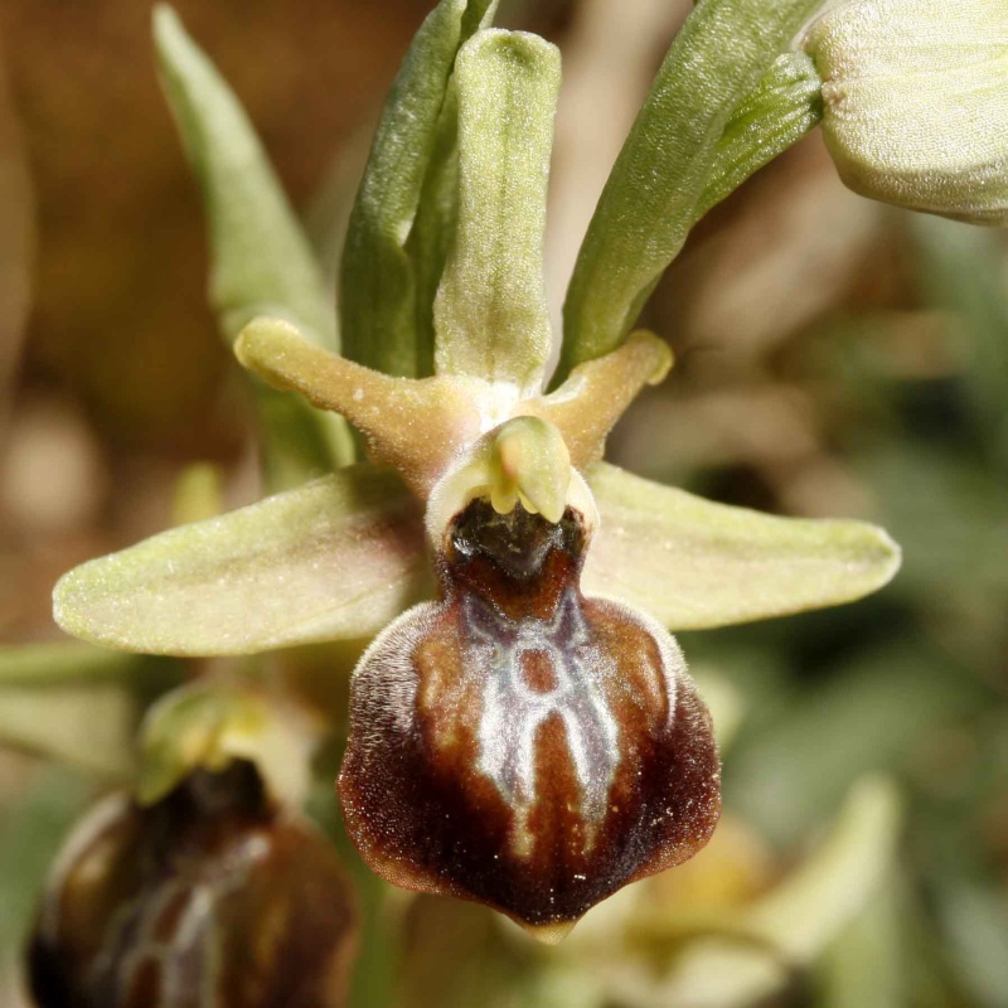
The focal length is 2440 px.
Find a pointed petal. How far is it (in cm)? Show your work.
Location: (258, 573)
Edge pixels: (57, 619), (422, 536)
Size in the image = √((422 - 57)² + (619 - 536)²) = 374 px
Real size ≈ 1.1 cm
Depth = focal length · real size / size in the image = 2440 · 1.1 / 374 = 7.2 cm
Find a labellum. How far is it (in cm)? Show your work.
Location: (524, 733)
Edge pixels: (475, 499), (570, 926)
Size in the image = √((570 - 475)² + (926 - 499)²) = 437 px
Real size ≈ 1.2 cm
Depth = focal length · real size / size in the image = 2440 · 1.2 / 437 = 6.7 cm
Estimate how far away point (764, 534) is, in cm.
7.5
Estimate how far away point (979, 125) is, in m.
0.069
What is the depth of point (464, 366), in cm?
7.3
